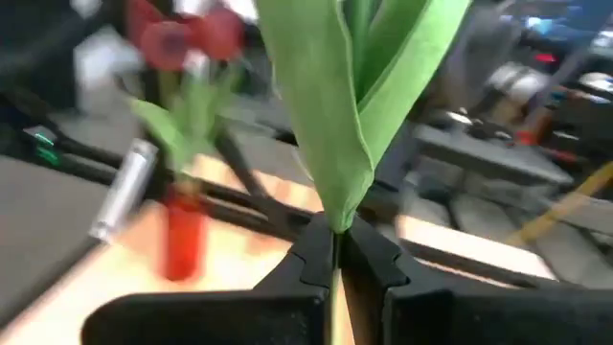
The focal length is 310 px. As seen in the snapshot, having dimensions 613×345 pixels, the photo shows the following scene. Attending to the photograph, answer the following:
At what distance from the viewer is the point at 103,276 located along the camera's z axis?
386mm

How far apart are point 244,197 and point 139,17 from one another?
38.7cm

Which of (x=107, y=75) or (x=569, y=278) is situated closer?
(x=569, y=278)

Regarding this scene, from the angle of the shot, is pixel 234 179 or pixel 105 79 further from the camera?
pixel 105 79

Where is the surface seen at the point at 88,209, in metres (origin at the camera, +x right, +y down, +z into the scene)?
(-0.344, 0.055, 0.472)

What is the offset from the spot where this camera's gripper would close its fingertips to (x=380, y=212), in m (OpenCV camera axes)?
(0.096, 0.043, 0.381)

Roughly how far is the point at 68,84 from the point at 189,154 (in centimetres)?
254.7

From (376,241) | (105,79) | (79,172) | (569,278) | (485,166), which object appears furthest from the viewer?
(105,79)

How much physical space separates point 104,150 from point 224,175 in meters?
0.218

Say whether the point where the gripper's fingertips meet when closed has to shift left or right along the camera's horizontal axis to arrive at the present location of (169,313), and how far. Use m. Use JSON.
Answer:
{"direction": "left", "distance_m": 0.027}

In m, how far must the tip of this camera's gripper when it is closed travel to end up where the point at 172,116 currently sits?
0.241

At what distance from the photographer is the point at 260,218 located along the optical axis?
537 mm

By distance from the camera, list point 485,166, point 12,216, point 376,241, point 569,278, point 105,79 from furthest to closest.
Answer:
point 105,79 > point 569,278 > point 485,166 > point 12,216 > point 376,241

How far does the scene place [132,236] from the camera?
451mm

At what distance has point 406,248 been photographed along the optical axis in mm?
570

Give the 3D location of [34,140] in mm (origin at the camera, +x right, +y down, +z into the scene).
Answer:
(-483, -57, 534)

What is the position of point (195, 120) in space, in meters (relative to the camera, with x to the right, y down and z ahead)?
(-0.114, -0.052, 0.302)

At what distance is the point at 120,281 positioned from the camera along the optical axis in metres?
0.387

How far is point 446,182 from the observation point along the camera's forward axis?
2.790 m

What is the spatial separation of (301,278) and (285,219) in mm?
481

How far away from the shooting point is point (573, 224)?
2.962 m

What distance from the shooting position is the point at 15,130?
51.1cm

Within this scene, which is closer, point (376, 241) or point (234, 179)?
point (376, 241)

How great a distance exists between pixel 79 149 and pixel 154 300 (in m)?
0.660

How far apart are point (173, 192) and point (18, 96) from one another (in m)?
0.340

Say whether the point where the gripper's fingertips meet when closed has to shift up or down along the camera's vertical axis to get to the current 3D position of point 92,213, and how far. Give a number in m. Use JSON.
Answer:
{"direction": "down", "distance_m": 0.042}

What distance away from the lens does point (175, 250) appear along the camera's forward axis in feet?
1.269
